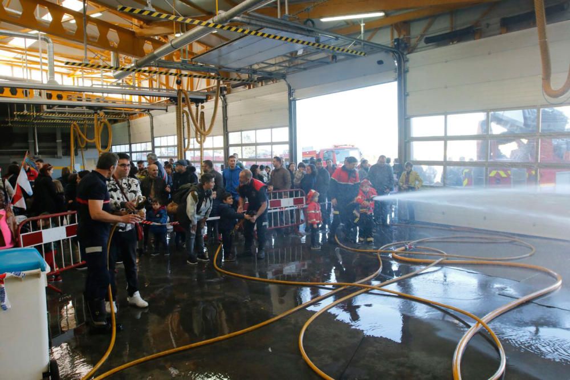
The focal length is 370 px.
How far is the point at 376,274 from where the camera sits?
6.04 metres

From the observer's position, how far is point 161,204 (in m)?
7.66

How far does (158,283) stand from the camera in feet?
19.6

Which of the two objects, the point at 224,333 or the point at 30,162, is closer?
the point at 224,333

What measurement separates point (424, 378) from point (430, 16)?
31.1 feet

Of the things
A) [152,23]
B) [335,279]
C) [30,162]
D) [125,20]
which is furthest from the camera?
[125,20]

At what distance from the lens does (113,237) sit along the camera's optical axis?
15.1ft

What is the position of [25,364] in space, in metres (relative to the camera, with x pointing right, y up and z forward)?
(-2.00, -1.35, 2.88)

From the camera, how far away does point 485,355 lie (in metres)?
3.65

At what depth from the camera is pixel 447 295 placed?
5191mm

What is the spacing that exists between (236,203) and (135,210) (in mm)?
4247

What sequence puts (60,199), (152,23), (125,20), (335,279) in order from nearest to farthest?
(335,279) < (60,199) < (152,23) < (125,20)

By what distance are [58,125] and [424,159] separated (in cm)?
2517

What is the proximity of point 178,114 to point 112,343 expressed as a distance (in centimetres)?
659

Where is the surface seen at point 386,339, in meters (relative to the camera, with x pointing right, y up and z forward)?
(1.09, -1.62, 4.02)

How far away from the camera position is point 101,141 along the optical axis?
1115 inches

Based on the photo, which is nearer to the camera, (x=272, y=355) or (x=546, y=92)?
(x=272, y=355)

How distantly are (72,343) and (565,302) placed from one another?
6.04 m

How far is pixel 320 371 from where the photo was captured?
3379mm

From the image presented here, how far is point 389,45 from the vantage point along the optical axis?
35.8 feet

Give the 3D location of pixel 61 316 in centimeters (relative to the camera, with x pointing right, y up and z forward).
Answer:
(-289, -164, 482)

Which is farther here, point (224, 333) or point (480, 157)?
point (480, 157)

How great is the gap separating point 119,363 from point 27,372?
910 millimetres
